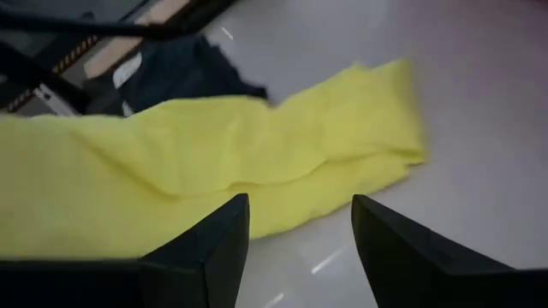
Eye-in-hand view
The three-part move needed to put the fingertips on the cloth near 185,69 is 14 centimeters to the left, 3 centimeters up and 31 centimeters forward.
